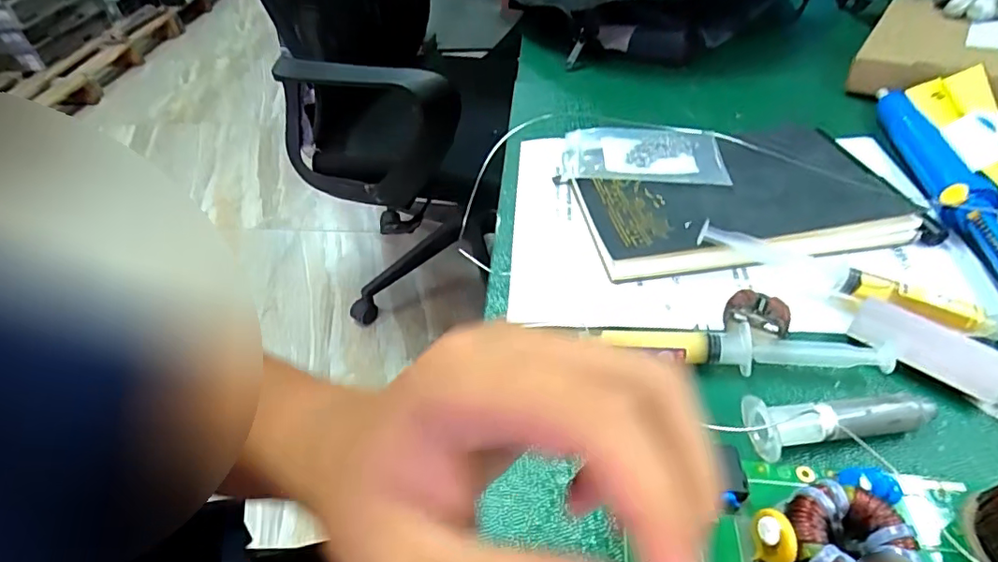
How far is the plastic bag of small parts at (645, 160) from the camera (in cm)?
42.6
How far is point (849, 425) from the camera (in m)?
0.259
